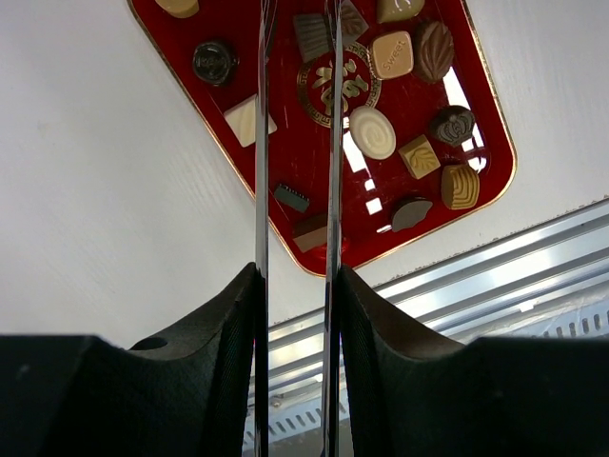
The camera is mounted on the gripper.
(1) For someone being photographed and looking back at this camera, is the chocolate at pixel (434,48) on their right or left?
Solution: left
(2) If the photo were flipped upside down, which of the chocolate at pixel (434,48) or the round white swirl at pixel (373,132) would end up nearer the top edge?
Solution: the round white swirl
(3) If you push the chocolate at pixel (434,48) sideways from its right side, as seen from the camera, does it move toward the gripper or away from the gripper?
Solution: toward the gripper
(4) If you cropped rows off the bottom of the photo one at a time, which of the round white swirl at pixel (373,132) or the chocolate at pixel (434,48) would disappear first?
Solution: the round white swirl
